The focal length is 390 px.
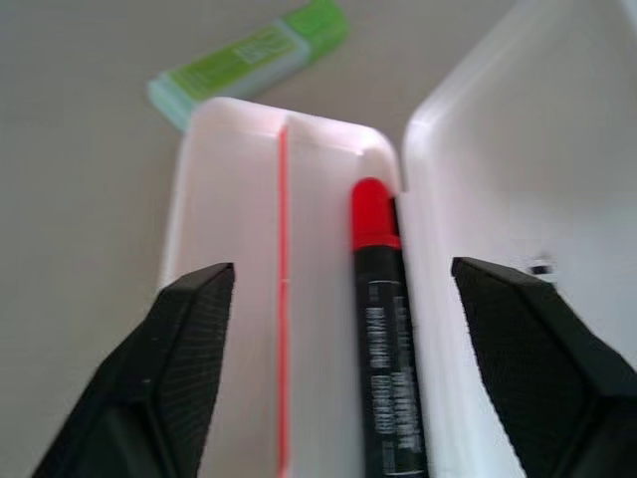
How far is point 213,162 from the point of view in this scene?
157mm

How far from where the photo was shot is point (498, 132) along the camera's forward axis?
130 millimetres

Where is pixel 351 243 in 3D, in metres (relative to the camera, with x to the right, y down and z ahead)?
(0.016, 0.002, 0.163)

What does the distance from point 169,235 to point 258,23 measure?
130mm

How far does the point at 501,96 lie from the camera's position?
0.130 metres

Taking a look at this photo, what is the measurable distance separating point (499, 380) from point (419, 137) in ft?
0.366

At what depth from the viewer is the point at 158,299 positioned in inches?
2.98

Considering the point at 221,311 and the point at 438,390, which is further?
the point at 438,390

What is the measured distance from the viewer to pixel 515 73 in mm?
124

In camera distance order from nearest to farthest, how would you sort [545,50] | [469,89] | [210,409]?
[210,409]
[545,50]
[469,89]

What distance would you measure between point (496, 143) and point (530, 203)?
1.07 inches

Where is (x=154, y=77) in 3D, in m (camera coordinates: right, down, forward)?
(-0.070, -0.072, 0.172)

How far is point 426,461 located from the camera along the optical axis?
0.414ft

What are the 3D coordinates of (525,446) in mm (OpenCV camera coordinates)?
(39, 38, 71)

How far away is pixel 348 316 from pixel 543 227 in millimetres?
76

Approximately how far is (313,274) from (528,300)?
0.304 feet

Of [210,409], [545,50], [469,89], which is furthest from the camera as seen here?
[469,89]

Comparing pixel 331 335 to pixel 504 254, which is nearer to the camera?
pixel 504 254

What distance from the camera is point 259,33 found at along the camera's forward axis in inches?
7.31

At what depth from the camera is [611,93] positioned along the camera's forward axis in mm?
93

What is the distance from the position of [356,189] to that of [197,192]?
0.065 meters

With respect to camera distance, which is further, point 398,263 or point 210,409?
point 398,263

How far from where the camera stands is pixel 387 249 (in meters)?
0.151
